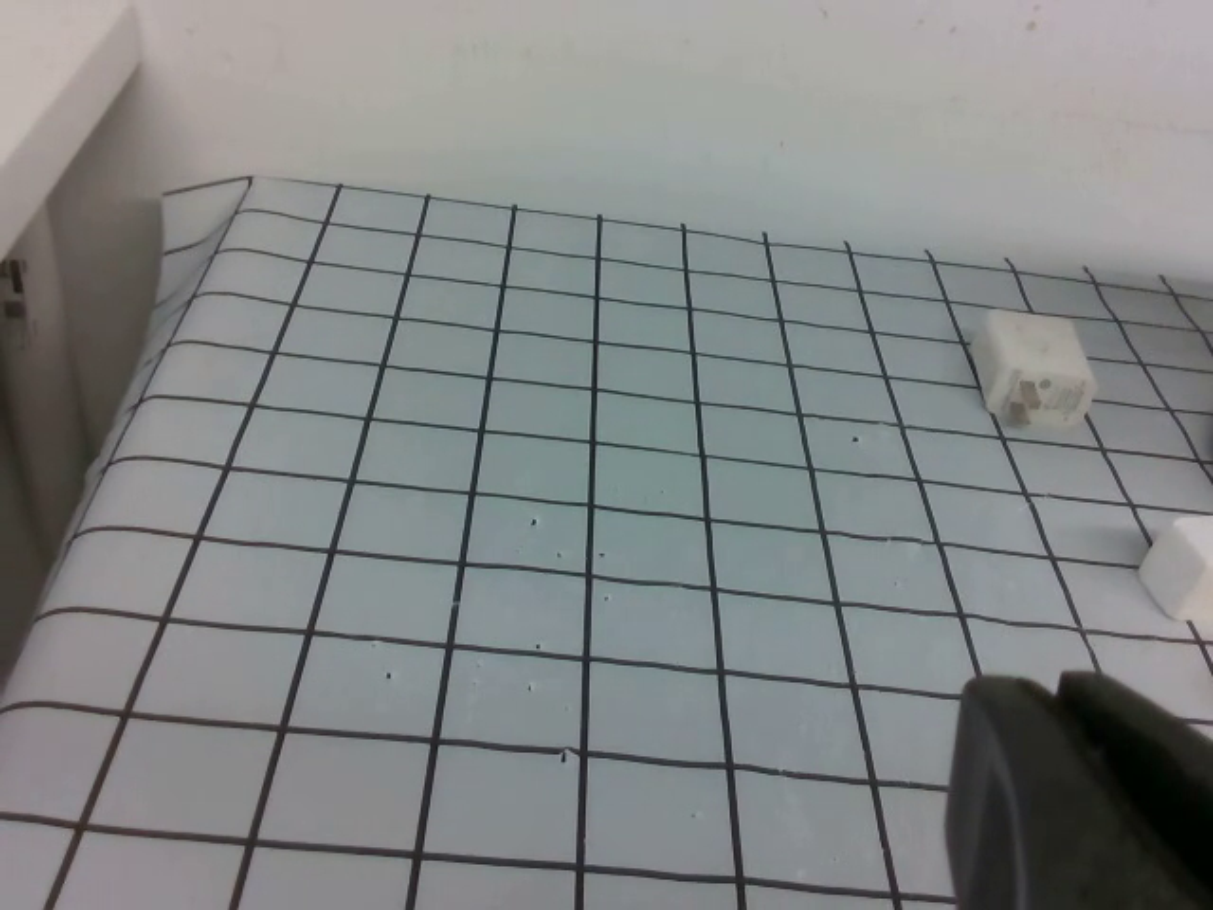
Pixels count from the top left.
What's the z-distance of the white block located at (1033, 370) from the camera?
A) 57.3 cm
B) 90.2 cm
A)
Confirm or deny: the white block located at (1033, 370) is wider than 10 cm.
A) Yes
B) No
B)
